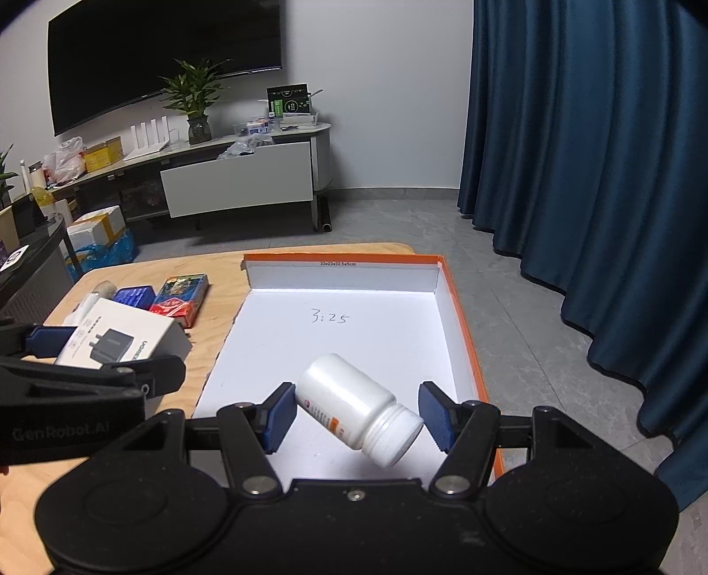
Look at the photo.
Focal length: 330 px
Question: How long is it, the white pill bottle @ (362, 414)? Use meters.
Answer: 0.051 meters end to end.

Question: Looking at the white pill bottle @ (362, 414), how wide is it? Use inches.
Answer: I'd estimate 1.1 inches.

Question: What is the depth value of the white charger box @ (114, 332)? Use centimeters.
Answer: Somewhere near 13.8 centimeters.

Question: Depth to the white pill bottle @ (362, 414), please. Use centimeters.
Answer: Maybe 11.9 centimeters.

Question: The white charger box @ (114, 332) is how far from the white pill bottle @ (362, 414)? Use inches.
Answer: It's about 5.2 inches.

